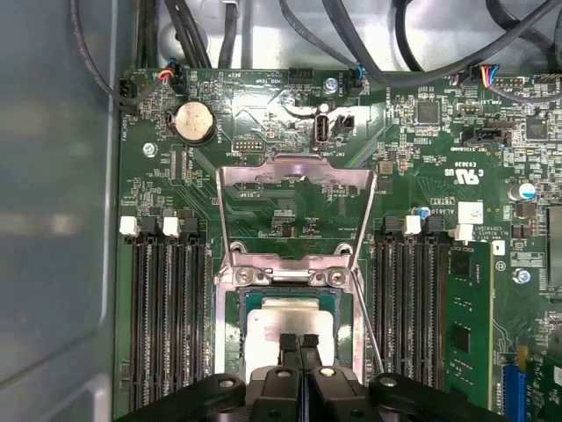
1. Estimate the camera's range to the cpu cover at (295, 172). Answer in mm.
Around 170 millimeters.
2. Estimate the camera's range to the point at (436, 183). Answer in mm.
Around 182 millimeters.
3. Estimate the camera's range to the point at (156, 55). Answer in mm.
Around 200 millimeters.
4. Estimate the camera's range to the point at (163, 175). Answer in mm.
Around 182 millimeters.
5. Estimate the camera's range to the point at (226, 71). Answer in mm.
Around 184 millimeters.
